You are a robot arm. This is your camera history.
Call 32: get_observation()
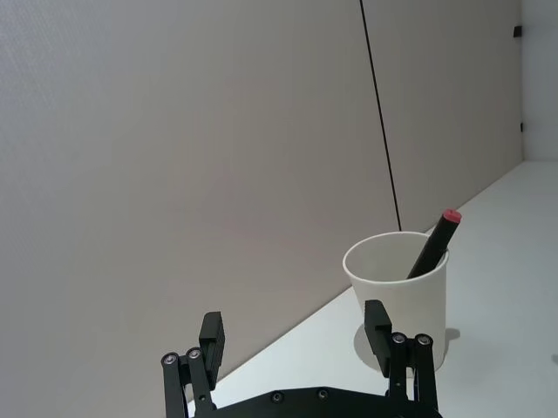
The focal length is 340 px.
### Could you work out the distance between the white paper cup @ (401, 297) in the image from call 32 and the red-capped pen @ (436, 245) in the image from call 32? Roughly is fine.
approx 2 inches

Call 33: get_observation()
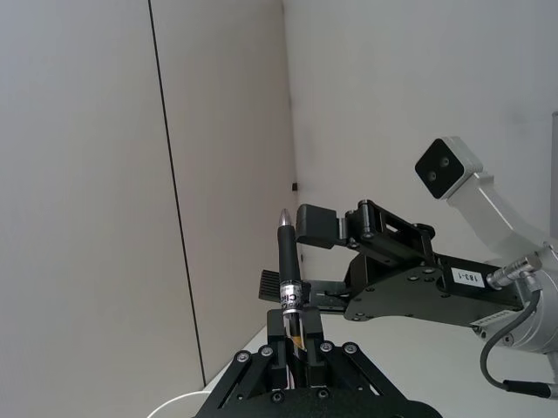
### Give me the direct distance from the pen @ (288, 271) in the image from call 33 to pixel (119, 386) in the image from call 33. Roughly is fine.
Best guess: 13 inches.

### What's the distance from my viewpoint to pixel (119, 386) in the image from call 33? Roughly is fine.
Close to 15 inches.

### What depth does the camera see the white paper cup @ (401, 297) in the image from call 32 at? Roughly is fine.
I'd estimate 10 inches.

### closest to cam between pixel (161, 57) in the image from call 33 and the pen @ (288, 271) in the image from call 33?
That would be the pen @ (288, 271) in the image from call 33.

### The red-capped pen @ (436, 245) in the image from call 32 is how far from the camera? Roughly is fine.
Roughly 11 inches.

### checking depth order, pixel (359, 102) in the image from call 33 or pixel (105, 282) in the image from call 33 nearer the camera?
Pixel (105, 282) in the image from call 33.

